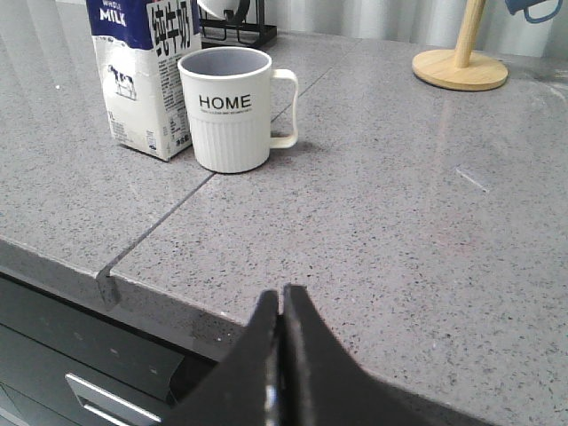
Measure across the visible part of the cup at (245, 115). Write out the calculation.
True size ≈ 11.4 cm
Opposite edges: (232, 47), (255, 166)
Size in the image = √((255 - 232)² + (166 - 47)²) = 121 px
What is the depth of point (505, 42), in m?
0.699
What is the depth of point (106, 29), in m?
0.378
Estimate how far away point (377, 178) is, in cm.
40.8
